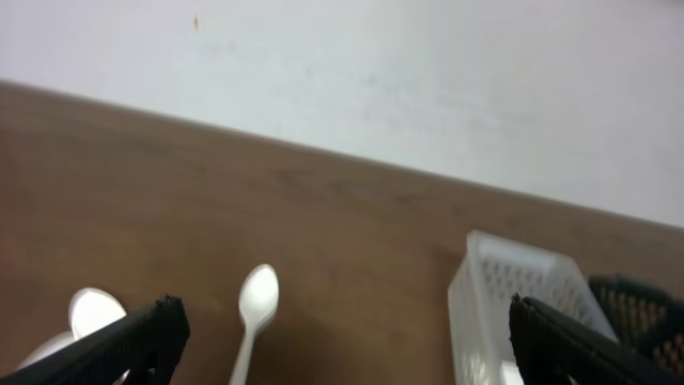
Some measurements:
lateral correction for the white basket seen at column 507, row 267: right
the white basket along-axis offset from the jaw tips: 247 mm
L/R of the spoon seen at column 260, row 287 w.r.t. gripper: left
the spoon seen at column 260, row 287 camera depth: 363 mm
